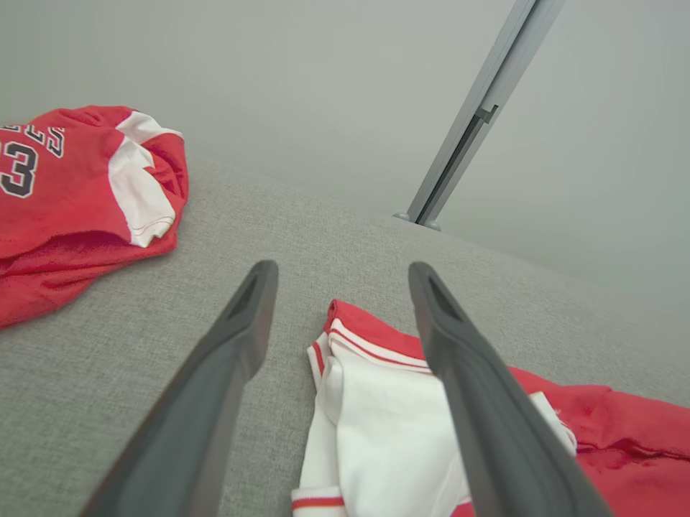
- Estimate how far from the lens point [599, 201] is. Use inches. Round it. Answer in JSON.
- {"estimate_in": 29}
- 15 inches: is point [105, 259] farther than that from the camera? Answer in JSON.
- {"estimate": false}
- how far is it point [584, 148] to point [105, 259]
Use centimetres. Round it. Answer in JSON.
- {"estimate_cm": 81}
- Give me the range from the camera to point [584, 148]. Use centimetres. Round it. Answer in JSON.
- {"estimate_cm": 68}
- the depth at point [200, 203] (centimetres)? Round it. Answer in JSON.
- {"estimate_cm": 32}
